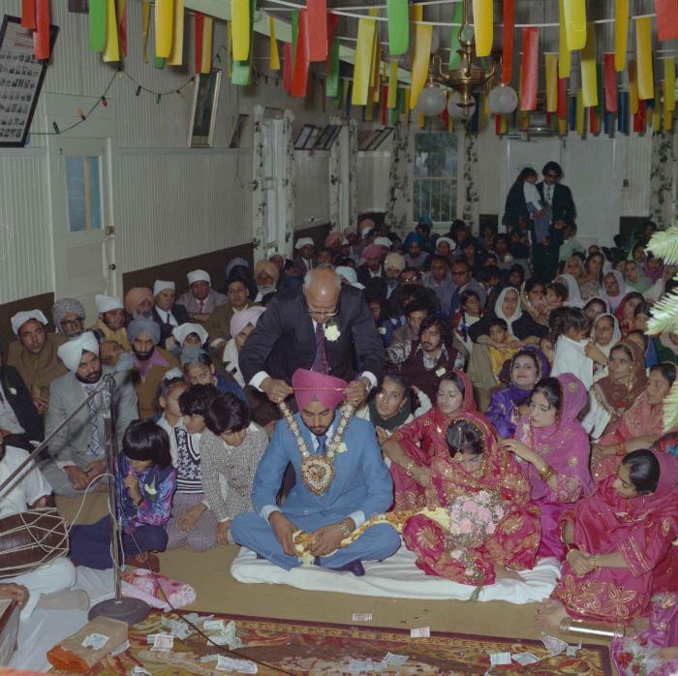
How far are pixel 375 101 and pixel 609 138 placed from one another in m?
8.30

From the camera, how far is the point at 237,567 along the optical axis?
425cm

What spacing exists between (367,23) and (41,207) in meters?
2.79

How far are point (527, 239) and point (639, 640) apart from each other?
33.4 ft

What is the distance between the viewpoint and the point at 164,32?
14.2 ft

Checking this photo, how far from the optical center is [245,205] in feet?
33.8

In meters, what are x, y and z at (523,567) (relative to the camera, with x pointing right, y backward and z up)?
(0.83, -4.17, -1.02)

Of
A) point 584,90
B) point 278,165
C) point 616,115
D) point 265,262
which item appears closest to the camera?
point 584,90

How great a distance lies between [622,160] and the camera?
583 inches

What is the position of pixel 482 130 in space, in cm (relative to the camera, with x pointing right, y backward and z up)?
(234, -1515, 337)

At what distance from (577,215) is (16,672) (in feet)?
49.1

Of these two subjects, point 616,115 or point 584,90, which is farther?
point 616,115

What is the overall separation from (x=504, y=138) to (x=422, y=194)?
160 cm

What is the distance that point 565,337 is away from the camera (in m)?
6.06

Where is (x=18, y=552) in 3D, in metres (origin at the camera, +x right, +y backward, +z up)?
(-1.30, -3.79, -0.87)

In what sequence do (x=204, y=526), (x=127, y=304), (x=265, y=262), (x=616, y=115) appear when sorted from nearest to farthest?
(x=204, y=526), (x=127, y=304), (x=265, y=262), (x=616, y=115)

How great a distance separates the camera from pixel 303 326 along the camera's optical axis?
4805mm

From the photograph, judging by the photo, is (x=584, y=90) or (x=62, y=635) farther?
(x=584, y=90)

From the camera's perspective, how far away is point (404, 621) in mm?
3857

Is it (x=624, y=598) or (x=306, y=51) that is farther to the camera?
(x=306, y=51)

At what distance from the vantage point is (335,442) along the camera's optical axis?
4.37 metres

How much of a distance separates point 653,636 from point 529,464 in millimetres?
1339

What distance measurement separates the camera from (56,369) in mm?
6059
